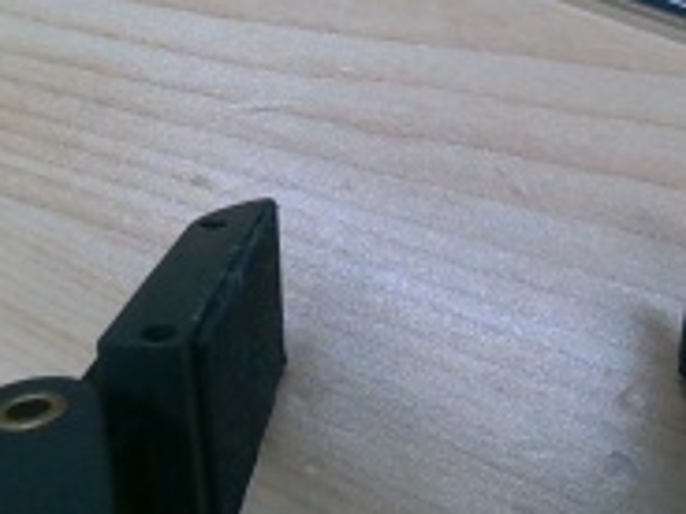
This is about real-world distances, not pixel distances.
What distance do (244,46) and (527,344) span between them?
0.224 feet

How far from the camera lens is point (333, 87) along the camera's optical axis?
12.9 cm

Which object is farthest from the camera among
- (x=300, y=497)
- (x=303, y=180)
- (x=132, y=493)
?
(x=303, y=180)

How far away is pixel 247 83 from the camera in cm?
13.1

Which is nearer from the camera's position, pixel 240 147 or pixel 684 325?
pixel 684 325

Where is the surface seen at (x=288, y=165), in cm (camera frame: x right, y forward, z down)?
(-0.8, 12.3, -1.4)

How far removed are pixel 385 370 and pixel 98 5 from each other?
8.3 cm

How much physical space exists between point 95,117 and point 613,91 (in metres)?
0.083

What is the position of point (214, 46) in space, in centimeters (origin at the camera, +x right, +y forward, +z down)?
(-2.1, 13.5, -3.5)

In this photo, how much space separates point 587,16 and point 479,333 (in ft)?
0.202

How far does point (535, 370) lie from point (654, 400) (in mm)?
16

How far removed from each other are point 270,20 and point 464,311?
0.204 feet

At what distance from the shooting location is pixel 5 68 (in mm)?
136

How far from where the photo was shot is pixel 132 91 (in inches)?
5.20

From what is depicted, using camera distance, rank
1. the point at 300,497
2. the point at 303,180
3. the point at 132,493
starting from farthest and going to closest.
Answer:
the point at 303,180, the point at 300,497, the point at 132,493

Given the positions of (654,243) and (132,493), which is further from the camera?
(654,243)

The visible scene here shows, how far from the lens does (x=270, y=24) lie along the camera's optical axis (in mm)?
137

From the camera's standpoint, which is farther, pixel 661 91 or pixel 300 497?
pixel 661 91

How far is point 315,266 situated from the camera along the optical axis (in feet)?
0.376

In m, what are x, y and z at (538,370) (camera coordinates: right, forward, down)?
(0.026, 0.105, 0.015)

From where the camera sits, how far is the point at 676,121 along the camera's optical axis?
4.77 inches

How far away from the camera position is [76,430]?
6.3 cm

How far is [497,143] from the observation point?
0.400ft
